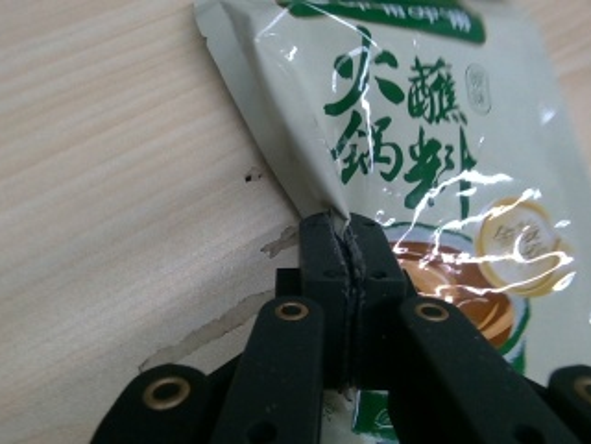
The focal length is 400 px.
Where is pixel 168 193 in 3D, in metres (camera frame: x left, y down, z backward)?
(0.040, -0.009, -0.126)

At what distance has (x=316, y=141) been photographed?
0.101 m

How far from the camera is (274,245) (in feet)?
0.395

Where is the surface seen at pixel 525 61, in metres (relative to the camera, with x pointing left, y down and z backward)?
(-0.084, -0.058, -0.144)

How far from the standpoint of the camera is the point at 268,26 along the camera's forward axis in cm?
11.2

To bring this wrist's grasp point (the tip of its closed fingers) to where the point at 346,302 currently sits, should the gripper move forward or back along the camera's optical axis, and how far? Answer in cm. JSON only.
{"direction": "back", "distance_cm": 3.4}

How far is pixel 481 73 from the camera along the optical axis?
0.412 ft

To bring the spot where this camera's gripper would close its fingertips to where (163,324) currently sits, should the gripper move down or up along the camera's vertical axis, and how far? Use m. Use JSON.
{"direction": "down", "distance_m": 0.021}

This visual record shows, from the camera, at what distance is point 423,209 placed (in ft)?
0.325

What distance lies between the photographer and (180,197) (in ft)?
0.412

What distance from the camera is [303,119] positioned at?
104mm

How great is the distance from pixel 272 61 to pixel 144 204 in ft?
0.188

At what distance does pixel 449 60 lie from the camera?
0.122 meters

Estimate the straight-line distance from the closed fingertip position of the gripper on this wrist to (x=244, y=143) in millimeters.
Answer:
49

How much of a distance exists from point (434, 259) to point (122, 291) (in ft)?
0.276

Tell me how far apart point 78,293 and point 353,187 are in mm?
81

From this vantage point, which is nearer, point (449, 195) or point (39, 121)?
point (449, 195)

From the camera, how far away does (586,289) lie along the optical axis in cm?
11.9

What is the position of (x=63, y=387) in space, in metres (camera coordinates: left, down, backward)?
(0.059, 0.042, -0.101)

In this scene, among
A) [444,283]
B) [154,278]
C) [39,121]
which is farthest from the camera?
[39,121]

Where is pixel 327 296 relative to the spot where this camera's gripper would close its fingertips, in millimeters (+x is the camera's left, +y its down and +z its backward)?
(5, 8, 35)

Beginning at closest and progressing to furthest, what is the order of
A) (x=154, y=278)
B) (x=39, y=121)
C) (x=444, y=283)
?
1. (x=444, y=283)
2. (x=154, y=278)
3. (x=39, y=121)

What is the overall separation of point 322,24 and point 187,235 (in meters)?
0.073

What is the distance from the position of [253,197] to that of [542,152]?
3.53 inches

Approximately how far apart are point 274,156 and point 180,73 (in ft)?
0.187

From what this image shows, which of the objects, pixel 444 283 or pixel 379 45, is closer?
pixel 444 283

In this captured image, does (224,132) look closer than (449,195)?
No
